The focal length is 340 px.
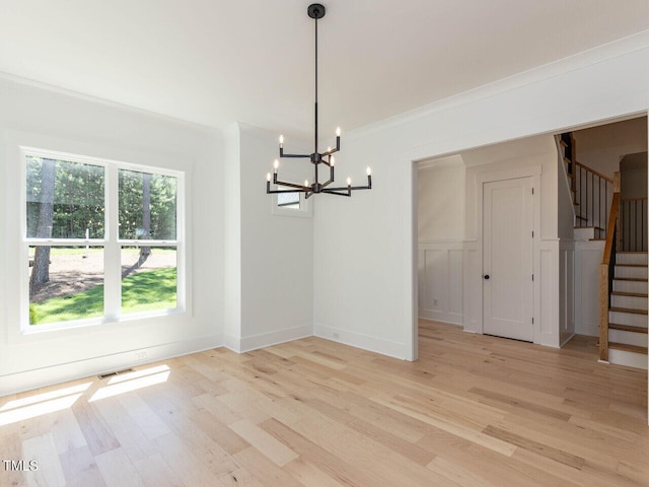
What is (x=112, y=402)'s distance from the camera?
9.62 ft

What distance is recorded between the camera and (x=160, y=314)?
408 cm

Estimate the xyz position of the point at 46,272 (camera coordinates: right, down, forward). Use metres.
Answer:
(-2.73, 0.28, 3.34)

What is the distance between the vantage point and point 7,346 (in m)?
3.09

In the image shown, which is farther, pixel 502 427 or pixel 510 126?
pixel 510 126

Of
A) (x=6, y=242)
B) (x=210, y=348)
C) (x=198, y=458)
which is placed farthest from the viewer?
(x=210, y=348)

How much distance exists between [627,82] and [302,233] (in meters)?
3.73

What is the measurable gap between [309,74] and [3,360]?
376 cm

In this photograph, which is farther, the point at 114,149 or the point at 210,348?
the point at 210,348

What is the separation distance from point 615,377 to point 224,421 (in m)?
3.77

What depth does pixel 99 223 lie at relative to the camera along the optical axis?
3658 mm

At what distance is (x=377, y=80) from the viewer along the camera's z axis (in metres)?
3.15

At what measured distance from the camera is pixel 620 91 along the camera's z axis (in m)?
2.64

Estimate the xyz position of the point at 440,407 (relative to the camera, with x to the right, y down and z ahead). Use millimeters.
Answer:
(960, 1354, 2822)

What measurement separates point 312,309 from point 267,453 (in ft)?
9.70

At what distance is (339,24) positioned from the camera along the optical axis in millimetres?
2350

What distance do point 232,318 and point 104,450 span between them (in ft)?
7.37

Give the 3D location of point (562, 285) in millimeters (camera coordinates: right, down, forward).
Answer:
(3195, 565, 4586)

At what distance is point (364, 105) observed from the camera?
370cm

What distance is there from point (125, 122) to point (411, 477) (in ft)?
13.8

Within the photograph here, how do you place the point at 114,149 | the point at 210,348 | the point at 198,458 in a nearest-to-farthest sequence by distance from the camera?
the point at 198,458 → the point at 114,149 → the point at 210,348

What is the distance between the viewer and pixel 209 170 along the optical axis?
4.45 m

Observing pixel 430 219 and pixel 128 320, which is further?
pixel 430 219
